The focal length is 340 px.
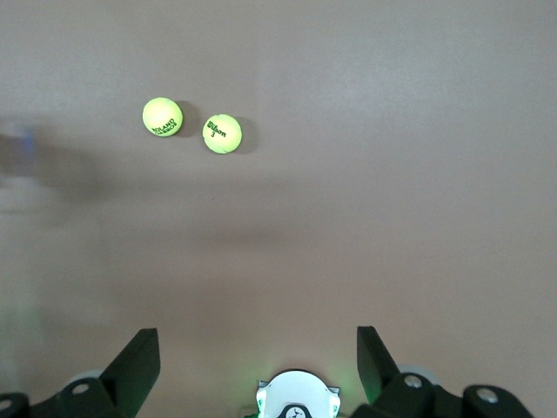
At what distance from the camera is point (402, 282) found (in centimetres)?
68.3

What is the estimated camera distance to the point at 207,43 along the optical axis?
60.5 cm

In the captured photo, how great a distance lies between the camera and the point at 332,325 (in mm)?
721

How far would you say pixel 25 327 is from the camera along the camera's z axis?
2.603ft

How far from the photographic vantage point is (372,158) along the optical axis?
62.9 cm

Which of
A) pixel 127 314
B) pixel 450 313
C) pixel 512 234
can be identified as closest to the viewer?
pixel 512 234

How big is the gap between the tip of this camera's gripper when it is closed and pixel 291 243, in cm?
52.1

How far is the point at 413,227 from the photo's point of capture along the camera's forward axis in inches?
25.75

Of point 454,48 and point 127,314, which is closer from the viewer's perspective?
point 454,48

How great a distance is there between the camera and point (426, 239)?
658mm

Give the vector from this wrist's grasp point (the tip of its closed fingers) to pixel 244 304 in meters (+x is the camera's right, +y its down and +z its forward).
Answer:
(-0.068, 0.143, 0.563)

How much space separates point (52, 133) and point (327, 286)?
2.091 feet

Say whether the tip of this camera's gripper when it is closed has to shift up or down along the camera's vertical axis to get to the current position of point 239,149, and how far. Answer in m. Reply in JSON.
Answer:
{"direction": "up", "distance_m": 0.177}

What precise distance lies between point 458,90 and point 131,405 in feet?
2.156

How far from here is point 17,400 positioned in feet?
0.320

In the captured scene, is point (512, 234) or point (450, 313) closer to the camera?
point (512, 234)

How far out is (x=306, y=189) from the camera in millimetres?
654

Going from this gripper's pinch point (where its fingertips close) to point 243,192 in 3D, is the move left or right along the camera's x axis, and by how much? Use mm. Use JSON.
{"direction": "left", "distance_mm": 63}

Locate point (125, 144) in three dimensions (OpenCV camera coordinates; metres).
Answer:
(-0.306, -0.129, 0.663)

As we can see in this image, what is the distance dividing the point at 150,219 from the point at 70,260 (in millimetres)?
219

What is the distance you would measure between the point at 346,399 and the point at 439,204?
1.590 feet

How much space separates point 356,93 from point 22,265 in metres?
0.805

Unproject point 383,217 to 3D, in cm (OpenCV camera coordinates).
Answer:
(20.0, 1.3, 65.4)

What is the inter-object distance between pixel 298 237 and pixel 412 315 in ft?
0.956

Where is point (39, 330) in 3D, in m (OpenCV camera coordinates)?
(-0.572, 0.285, 0.791)

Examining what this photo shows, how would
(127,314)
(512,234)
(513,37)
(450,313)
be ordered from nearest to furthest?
(513,37) < (512,234) < (450,313) < (127,314)

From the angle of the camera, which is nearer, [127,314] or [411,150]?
[411,150]
